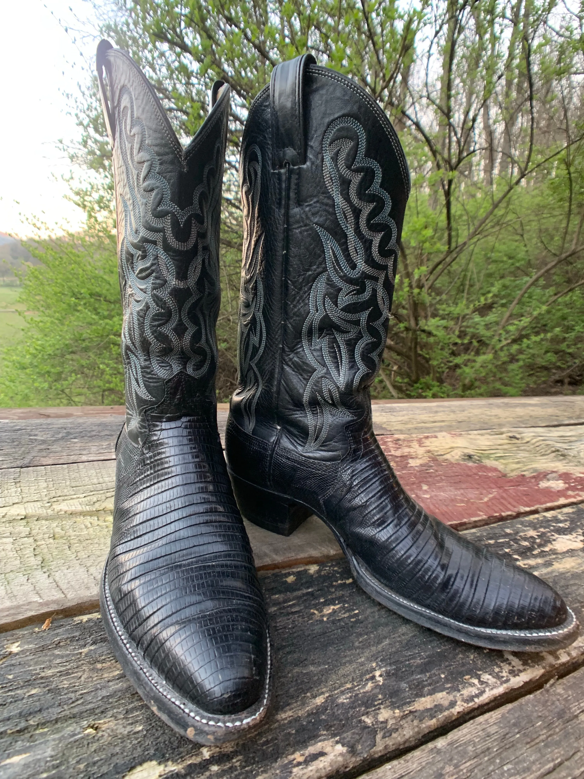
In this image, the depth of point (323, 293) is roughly 335 millimeters.
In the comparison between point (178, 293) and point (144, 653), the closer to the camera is point (144, 653).
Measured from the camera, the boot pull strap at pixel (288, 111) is 311 millimeters away.
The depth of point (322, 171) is 313 millimeters.
